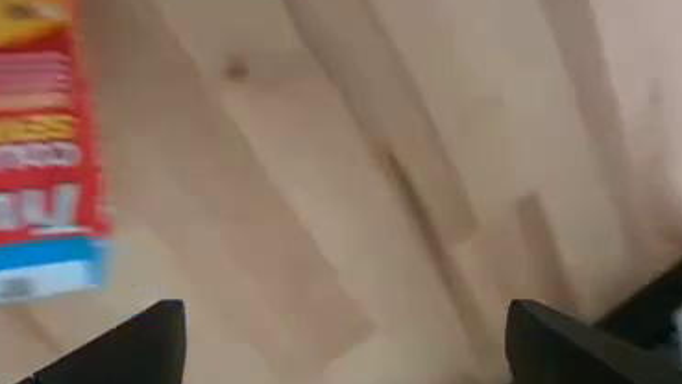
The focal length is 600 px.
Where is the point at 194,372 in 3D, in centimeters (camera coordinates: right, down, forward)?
(-5.7, 7.0, 22.5)

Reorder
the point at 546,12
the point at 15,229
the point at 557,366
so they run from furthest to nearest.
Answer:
the point at 546,12 > the point at 15,229 > the point at 557,366

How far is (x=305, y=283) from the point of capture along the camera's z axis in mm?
227

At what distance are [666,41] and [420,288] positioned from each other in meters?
0.138

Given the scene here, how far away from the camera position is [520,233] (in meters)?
0.259

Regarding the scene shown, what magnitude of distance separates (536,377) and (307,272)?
5.35 inches

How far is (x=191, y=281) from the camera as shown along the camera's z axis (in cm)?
20.8

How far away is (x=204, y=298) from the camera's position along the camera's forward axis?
21.3 cm

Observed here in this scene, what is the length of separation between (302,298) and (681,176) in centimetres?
18.6

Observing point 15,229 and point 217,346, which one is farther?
point 217,346

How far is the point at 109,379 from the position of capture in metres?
0.069

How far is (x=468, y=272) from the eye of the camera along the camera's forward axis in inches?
10.13

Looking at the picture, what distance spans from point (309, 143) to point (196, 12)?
0.056 meters

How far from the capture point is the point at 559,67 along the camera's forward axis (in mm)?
233

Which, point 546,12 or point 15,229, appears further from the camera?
point 546,12

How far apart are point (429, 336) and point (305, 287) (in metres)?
0.070

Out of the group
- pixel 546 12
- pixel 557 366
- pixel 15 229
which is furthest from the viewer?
pixel 546 12

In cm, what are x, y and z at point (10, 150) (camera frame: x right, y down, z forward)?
(-8.6, -1.1, 15.2)

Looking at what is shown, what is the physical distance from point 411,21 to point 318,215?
0.239ft

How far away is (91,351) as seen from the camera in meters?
0.078

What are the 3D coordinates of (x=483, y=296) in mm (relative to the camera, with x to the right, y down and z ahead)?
(63, 47, 267)

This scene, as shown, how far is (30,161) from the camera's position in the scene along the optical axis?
155mm
